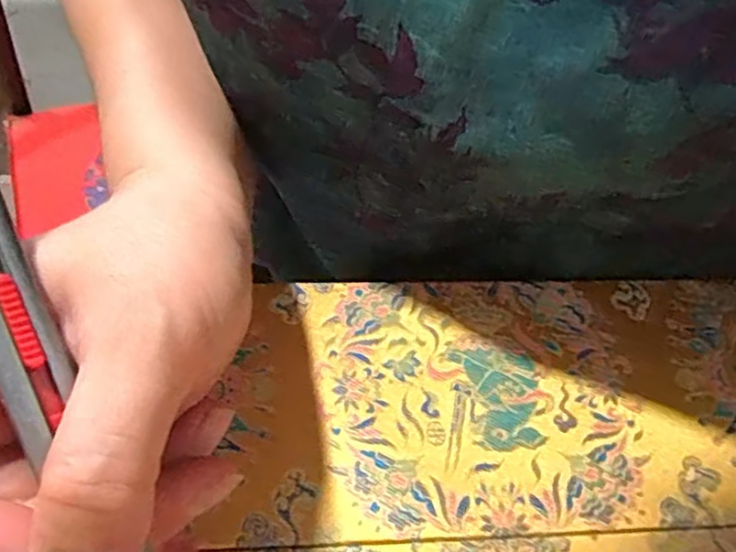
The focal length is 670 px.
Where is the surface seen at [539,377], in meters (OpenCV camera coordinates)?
(0.059, 0.035, 0.229)

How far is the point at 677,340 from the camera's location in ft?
0.801

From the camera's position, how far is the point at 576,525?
0.651 ft

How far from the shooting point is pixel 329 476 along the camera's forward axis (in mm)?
200

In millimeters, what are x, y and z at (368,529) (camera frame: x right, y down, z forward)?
(0, 74, 192)

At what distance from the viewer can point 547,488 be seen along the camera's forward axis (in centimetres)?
20.5

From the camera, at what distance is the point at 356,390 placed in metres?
0.219

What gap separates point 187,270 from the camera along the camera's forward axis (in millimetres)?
155

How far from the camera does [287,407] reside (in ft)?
0.700

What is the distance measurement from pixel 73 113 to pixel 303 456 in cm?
101.8

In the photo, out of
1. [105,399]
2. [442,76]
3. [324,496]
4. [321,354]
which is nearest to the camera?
[105,399]

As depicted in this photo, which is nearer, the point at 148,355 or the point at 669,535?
the point at 148,355

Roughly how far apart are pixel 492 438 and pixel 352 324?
0.061 meters

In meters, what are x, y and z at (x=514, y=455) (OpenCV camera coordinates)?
(0.046, 0.057, 0.210)

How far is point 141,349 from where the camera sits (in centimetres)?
13.5

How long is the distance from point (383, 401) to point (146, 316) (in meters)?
0.098

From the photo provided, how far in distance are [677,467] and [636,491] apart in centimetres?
1.8

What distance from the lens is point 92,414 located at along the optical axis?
127mm

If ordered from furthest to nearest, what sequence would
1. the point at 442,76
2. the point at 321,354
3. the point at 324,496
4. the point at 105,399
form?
the point at 321,354 → the point at 324,496 → the point at 442,76 → the point at 105,399

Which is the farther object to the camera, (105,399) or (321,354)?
(321,354)

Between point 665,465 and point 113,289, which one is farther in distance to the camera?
point 665,465

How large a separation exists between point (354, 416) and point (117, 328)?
0.095m

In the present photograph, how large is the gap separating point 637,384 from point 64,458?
185 mm
